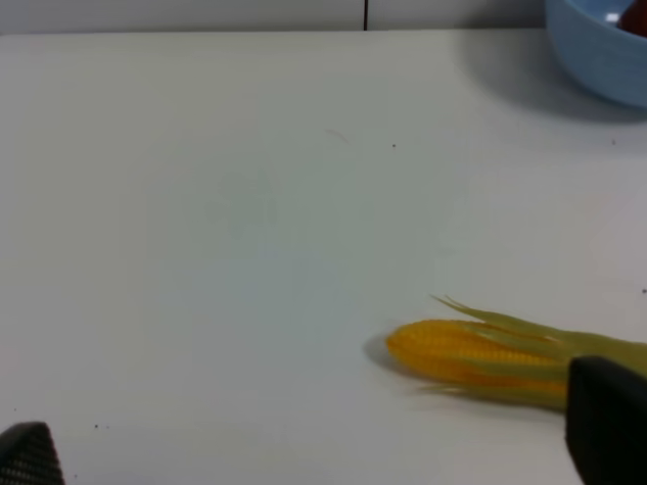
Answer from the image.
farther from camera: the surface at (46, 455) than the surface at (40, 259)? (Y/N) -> N
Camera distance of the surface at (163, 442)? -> 391 mm
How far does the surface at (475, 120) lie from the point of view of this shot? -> 598 mm
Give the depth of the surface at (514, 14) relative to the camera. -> 689 mm
